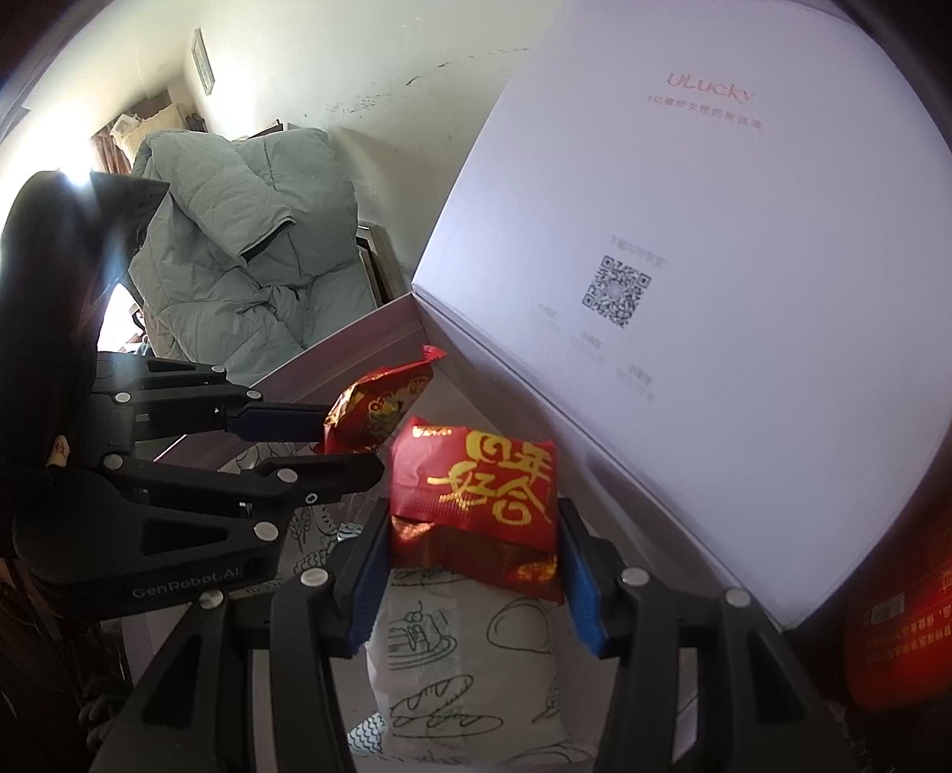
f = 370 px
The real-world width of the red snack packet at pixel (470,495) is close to 4.9 centimetres.
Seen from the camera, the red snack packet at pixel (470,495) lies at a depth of 9.5 centimetres.
